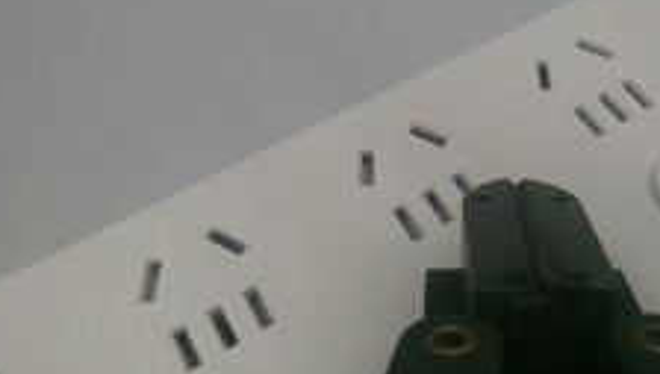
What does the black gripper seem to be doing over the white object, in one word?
Reaching
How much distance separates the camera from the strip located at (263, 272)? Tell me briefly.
Around 11.3 centimetres.
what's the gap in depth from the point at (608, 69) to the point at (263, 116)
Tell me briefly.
4.6 centimetres.
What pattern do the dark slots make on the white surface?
They form repeating groups of five, with two slanted apart from each other and three in a parallel row.
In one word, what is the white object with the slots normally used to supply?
Electricity
